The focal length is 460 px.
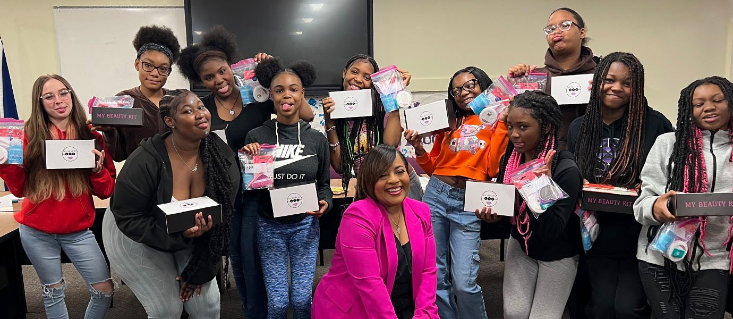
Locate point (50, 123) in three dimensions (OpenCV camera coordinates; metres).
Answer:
(-1.59, -0.18, 2.32)

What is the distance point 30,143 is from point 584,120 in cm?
270

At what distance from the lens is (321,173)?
99.3 inches

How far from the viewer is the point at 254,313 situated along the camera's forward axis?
2.55 metres

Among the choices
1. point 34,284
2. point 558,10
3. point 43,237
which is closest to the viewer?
point 43,237

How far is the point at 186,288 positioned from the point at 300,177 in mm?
746

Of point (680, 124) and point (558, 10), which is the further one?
point (558, 10)

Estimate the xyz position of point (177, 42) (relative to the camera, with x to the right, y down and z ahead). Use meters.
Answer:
(-1.14, -0.70, 2.78)

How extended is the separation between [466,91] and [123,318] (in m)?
2.82

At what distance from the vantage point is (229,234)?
222 cm

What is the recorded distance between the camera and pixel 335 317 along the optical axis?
2027mm

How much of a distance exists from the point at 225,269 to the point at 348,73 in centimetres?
170

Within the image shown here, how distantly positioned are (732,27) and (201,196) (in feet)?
21.9

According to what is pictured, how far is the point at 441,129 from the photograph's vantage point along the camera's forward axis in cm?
238

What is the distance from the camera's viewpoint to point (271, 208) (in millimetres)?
2398

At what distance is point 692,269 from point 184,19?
16.5ft

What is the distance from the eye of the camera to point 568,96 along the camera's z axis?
2496 mm

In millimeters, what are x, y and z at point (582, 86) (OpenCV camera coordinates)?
(1152, -389, 2461)

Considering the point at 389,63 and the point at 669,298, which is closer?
the point at 669,298

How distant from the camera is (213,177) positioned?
83.4 inches

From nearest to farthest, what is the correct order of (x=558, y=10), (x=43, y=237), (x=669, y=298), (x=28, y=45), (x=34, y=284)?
(x=669, y=298)
(x=43, y=237)
(x=558, y=10)
(x=34, y=284)
(x=28, y=45)

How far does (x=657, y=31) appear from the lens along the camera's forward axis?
224 inches

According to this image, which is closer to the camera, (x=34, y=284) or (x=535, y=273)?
(x=535, y=273)
